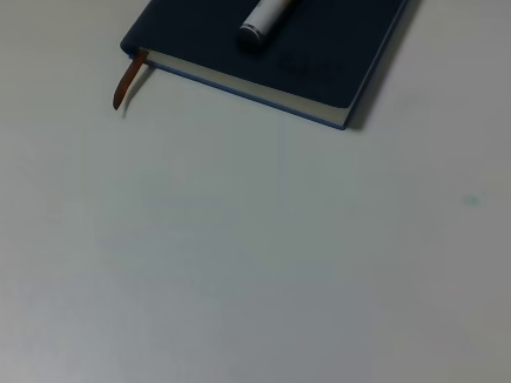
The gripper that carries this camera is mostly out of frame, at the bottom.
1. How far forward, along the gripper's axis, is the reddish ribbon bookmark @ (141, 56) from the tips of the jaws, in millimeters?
339 mm
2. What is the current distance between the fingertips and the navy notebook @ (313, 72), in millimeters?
315 mm
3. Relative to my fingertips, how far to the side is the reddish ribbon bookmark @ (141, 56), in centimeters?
5.5 cm to the left
